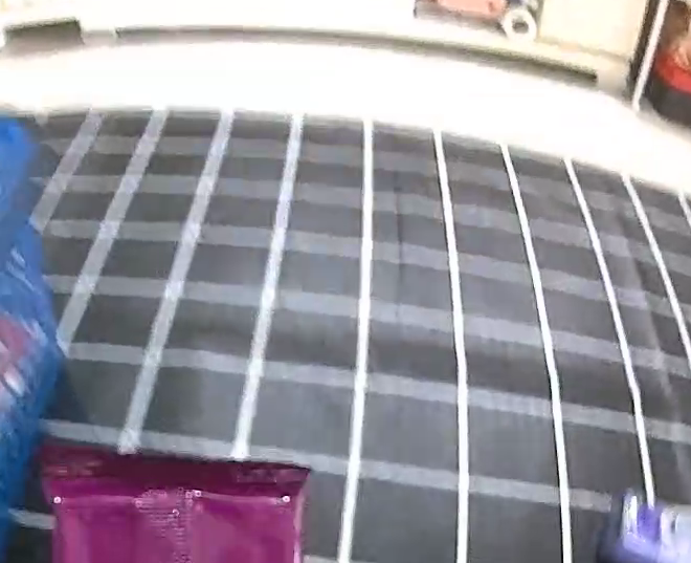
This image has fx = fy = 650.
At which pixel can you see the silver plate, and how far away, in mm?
can't see any silver plate

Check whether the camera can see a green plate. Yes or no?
no

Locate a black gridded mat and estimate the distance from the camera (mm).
491,386, 318 mm

